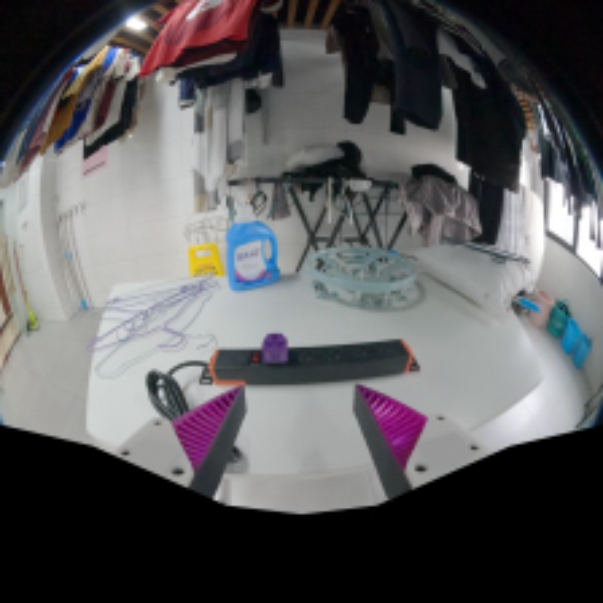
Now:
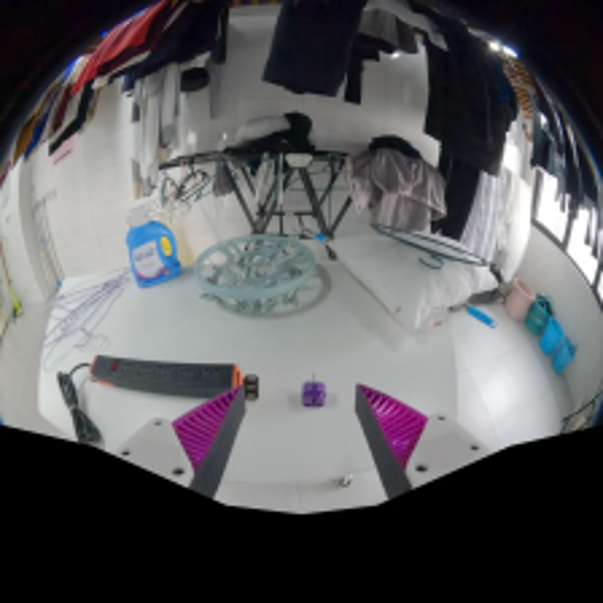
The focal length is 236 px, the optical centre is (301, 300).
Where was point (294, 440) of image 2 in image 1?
[461, 393]
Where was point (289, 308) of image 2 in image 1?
[402, 303]
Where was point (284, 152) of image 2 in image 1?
[345, 177]
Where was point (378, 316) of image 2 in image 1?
[467, 307]
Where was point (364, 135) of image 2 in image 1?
[402, 165]
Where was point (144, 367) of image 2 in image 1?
[302, 351]
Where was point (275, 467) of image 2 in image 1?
[458, 417]
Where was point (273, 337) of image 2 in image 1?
[403, 324]
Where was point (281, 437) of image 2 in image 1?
[451, 393]
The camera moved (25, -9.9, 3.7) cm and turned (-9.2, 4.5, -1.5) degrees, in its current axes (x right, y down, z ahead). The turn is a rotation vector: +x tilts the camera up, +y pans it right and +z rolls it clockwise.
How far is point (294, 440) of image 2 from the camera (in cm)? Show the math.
In image 1: (461, 393)
Lens distortion: too large to triangulate
Depth by eye ≈ 31.0 cm
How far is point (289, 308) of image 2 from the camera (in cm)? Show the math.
In image 1: (402, 303)
Lens distortion: too large to triangulate
Depth by eye ≈ 56.0 cm
